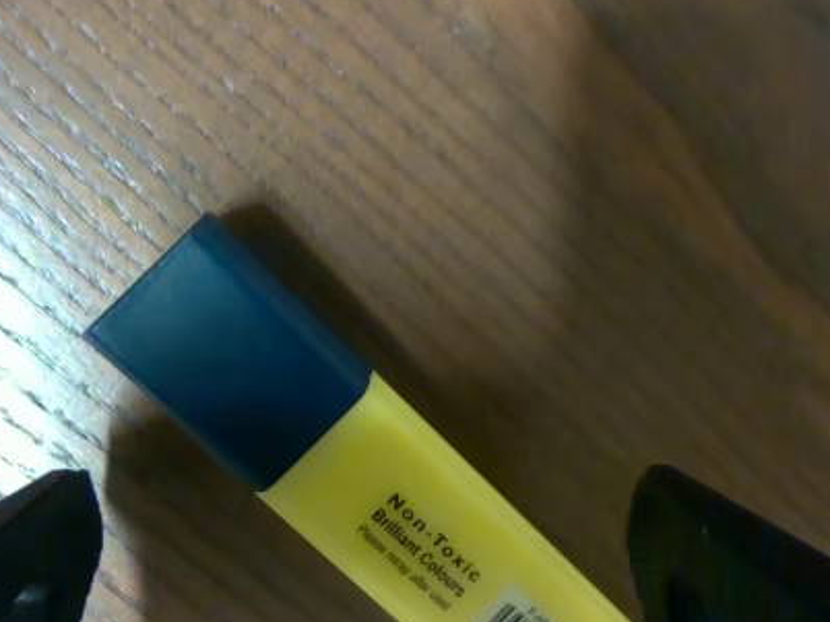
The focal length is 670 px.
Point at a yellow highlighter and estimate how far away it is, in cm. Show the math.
Pixel: (211, 337)
Opposite edges: (313, 544), (428, 425)
Size in the image = sqrt((428 - 313)^2 + (544 - 425)^2) = 165 px
Actual size: about 2.4 cm
Distance = focal length * actual size / size in the image = 670 * 2.4 / 165 = 9.7 cm
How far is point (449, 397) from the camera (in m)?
0.114
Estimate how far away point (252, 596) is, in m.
0.112
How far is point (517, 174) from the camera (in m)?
0.112
